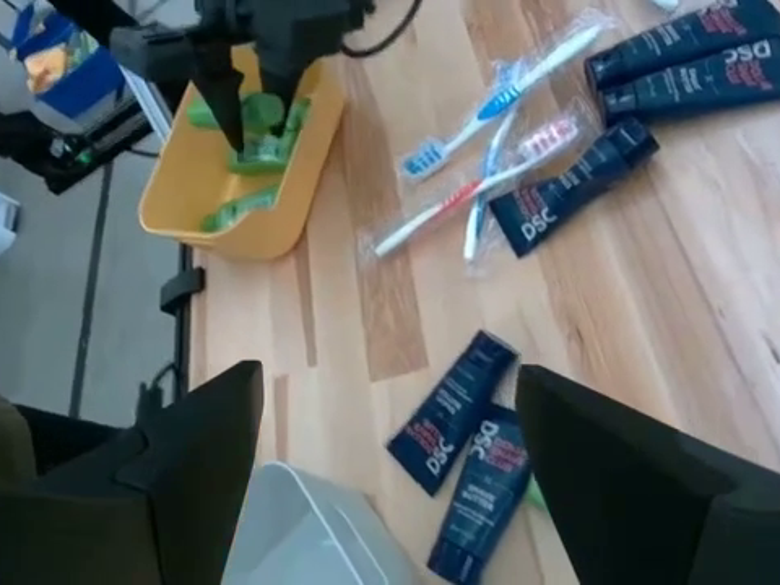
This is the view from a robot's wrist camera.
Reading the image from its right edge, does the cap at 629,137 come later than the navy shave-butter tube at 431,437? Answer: No.
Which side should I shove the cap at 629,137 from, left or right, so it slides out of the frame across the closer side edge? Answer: Left.
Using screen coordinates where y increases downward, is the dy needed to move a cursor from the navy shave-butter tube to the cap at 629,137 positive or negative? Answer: Negative.
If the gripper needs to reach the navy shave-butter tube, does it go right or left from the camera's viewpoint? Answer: Right.
